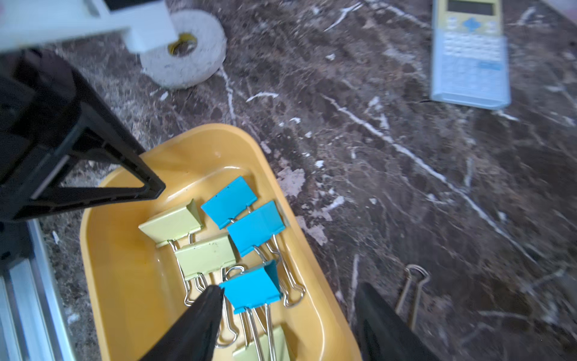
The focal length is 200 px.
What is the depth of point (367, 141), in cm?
24.3
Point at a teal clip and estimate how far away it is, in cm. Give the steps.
Position in the image: (251, 289)
Endpoints: (229, 300), (278, 279)
Apparent size = sqrt((278 - 229)^2 + (300 - 279)^2) = 53 px
Actual size ≈ 5.0 cm
Distance from the camera = focal length * actual size / apparent size = 200 * 5.0 / 53 = 18.9 cm
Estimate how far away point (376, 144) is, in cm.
24.1
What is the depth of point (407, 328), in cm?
6.7
